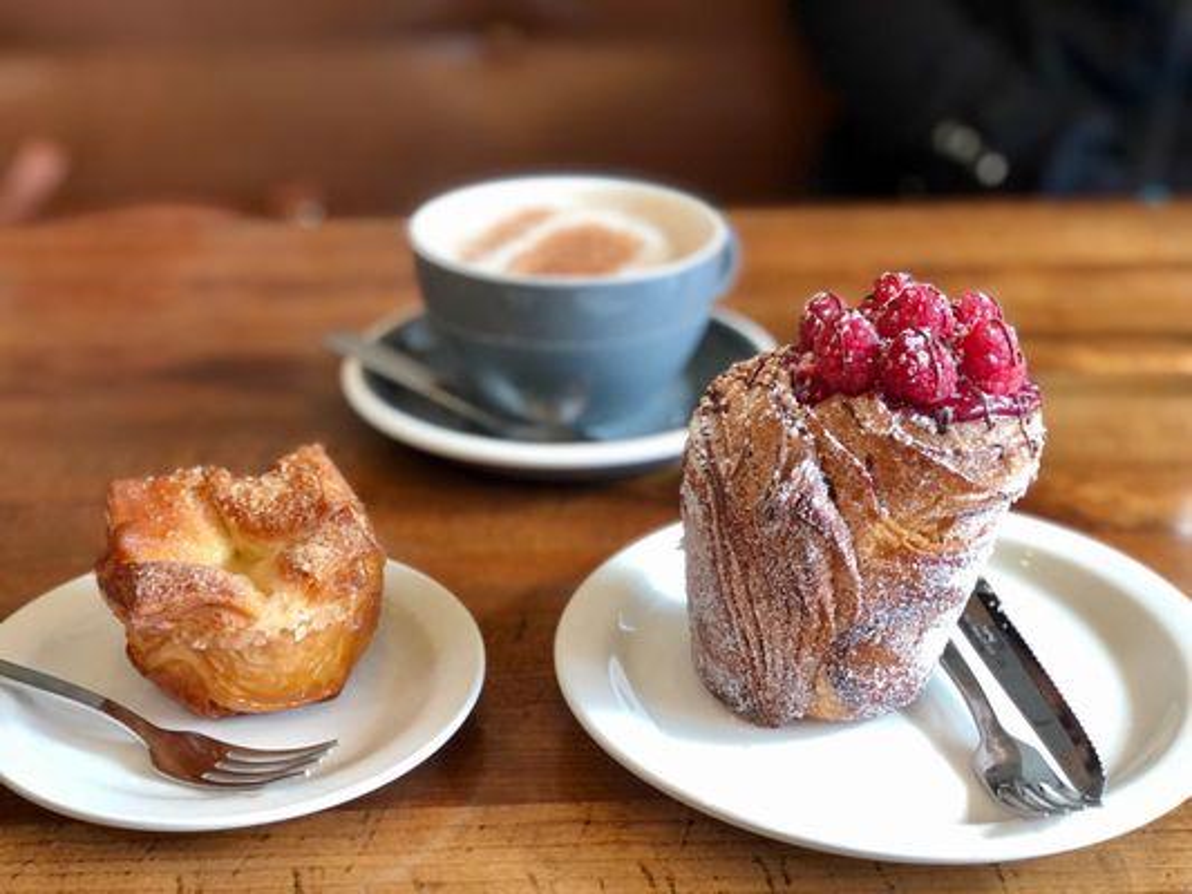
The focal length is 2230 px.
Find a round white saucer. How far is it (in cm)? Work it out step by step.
Pixel: (546, 457)
Opposite edges: (363, 416), (770, 345)
Apparent size = sqrt((770 - 363)**2 + (416 - 345)**2) = 413 px
Real size ~ 13.1 cm
Distance = focal length * real size / apparent size = 2230 * 13.1 / 413 = 70.7 cm
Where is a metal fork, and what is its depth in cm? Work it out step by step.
Pixel: (1009, 754)
Opposite edges: (942, 658), (1052, 814)
Apparent size = sqrt((1052 - 942)**2 + (814 - 658)**2) = 191 px
Real size ~ 4.7 cm
Distance = focal length * real size / apparent size = 2230 * 4.7 / 191 = 54.9 cm
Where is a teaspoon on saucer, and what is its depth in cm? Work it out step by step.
Pixel: (439, 392)
Opposite edges: (327, 336), (593, 439)
Apparent size = sqrt((593 - 327)**2 + (439 - 336)**2) = 285 px
Real size ~ 9.4 cm
Distance = focal length * real size / apparent size = 2230 * 9.4 / 285 = 73.6 cm
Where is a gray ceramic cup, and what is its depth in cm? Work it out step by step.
Pixel: (571, 311)
Opposite edges: (428, 305), (725, 291)
Apparent size = sqrt((725 - 428)**2 + (305 - 291)**2) = 297 px
Real size ~ 9.5 cm
Distance = focal length * real size / apparent size = 2230 * 9.5 / 297 = 71.3 cm
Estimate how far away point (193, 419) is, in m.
0.737
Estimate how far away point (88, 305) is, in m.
0.830
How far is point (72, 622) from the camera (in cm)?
60.2
